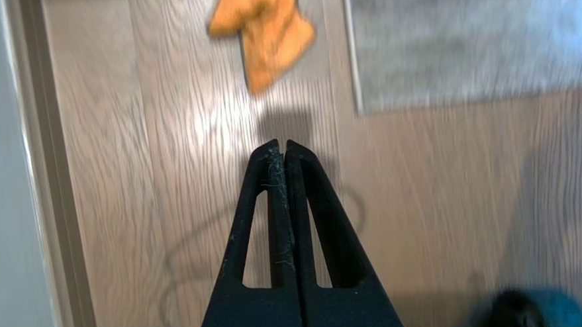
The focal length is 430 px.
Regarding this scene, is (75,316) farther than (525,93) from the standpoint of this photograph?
No

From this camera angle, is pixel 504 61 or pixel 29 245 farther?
pixel 504 61

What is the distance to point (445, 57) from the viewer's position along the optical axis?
0.589 meters

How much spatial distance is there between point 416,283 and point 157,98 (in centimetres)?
44.1

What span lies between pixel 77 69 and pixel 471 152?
0.543 meters

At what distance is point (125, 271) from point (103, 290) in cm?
4.4

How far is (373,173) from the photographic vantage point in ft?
1.977

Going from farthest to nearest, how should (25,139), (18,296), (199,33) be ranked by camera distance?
(199,33)
(25,139)
(18,296)

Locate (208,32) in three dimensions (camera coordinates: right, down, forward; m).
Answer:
(-0.110, -0.173, 0.568)

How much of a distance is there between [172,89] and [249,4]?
0.493 feet

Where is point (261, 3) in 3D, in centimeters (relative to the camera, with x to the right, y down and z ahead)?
(-3.7, -19.0, 52.0)

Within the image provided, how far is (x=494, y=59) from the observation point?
1.946ft

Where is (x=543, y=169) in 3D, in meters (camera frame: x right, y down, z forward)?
(0.338, 0.010, 0.619)

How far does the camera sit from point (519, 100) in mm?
609

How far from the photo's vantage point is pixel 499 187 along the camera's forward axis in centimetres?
61.7

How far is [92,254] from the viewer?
0.575 metres

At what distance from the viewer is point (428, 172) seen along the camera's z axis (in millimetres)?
608

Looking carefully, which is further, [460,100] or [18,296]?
[460,100]

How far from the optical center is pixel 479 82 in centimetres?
59.6

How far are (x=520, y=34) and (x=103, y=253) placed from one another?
24.72 inches

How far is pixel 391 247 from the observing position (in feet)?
2.015

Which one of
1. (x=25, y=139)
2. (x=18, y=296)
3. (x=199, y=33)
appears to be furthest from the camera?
(x=199, y=33)

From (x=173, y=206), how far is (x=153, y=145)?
0.292 feet
